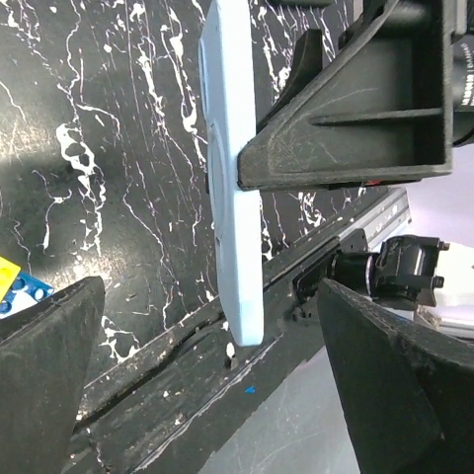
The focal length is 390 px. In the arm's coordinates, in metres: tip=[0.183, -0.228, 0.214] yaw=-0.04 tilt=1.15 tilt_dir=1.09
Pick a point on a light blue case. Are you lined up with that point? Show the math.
Light blue case: pixel (225, 48)
Spot straight below the gripper: (32, 281)
Error right in the picture ≈ -0.007 m (as if seen from straight overhead; perspective puts the point's pixel right of the landing spot)
Error up in the picture ≈ 0.089 m
Picture right, in the arm's axes = (cos(yaw), sin(yaw)) = (cos(-0.04), sin(-0.04)) = (0.999, -0.040)
Picture up, in the arm's axes = (-sin(yaw), cos(yaw)) = (0.040, 0.999)
Move = error right × picture right + error up × picture up = -0.007 × (0.999, -0.040) + 0.089 × (0.040, 0.999) = (-0.003, 0.089) m
Target = tip + move = (0.183, -0.228) + (-0.003, 0.089) = (0.180, -0.139) m
Distance to move = √((-0.003)² + 0.089²) = 0.089 m
Lined up (within 0.02 m)? 0.089 ≥ 0.02, so no
